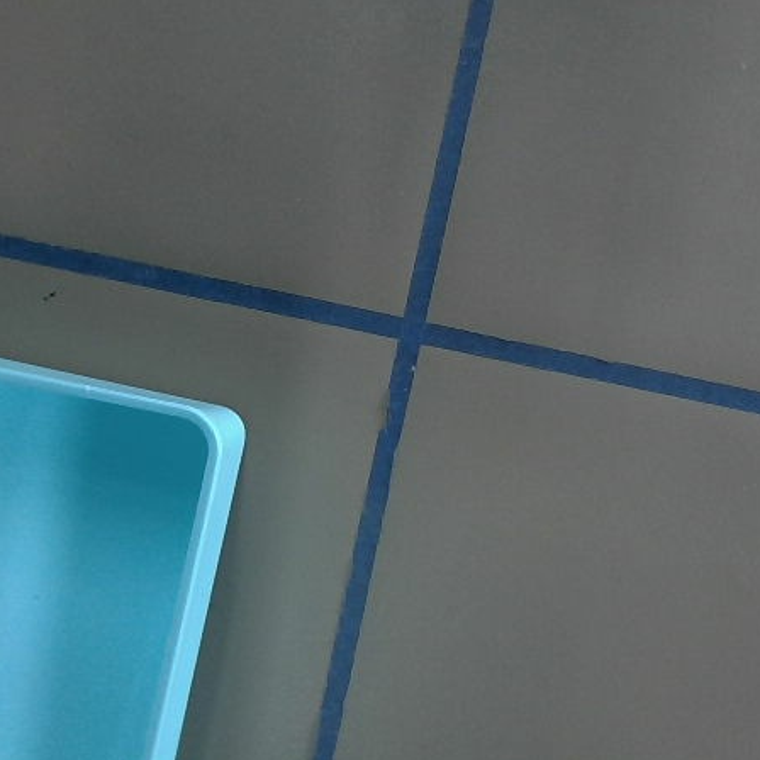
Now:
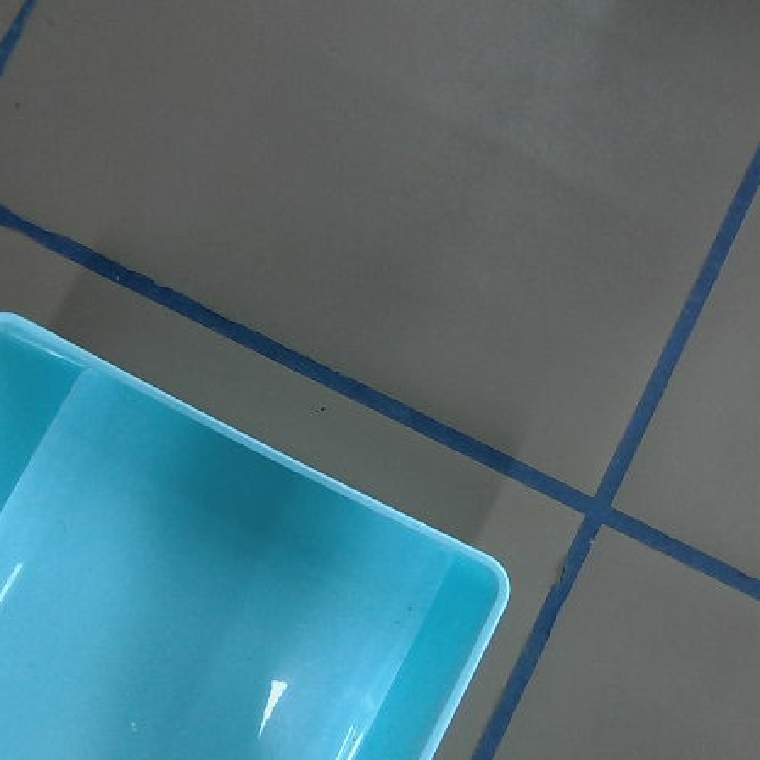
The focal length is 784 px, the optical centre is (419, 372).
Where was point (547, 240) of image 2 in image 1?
[270, 17]
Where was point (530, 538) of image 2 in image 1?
[339, 383]
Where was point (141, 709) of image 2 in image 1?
out of view
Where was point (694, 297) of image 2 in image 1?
[470, 43]
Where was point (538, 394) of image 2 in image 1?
[307, 211]
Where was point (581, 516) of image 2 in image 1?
[393, 343]
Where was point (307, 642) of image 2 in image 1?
[108, 564]
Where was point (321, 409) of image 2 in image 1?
[51, 295]
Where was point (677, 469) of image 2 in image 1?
[496, 257]
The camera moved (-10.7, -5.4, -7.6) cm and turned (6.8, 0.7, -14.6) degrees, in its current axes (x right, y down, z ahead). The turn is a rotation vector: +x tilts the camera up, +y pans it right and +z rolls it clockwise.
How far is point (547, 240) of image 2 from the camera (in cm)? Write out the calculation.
Same point in image 1: (270, 17)
Lens distortion: small
Without the rotation = (270, 17) rotated by (-6.8, -0.7, 14.6) degrees = (346, 97)
Parallax in x = 346 - 547 = -201 px
Pixels from centre = 346 - 419 = -73 px
Depth = (focal length · move right - pixels from centre · move ahead) / parallax = (784 · (-10.7) - (-73) · (-7.6)) / (-201) = (-8388.8 - 554.8) / (-201) = -8943.6 / (-201) = 44.5 cm
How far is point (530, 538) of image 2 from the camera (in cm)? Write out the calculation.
Same point in image 1: (339, 383)
Lens distortion: small
Without the rotation = (339, 383) rotated by (-6.8, -0.7, 14.6) degrees = (317, 454)
Parallax in x = 317 - 530 = -213 px
Pixels from centre = 317 - 419 = -102 px
Depth = (focal length · move right - pixels from centre · move ahead) / parallax = (784 · (-10.7) - (-102) · (-7.6)) / (-213) = (-8388.8 - 775.2) / (-213) = -9164 / (-213) = 43.0 cm
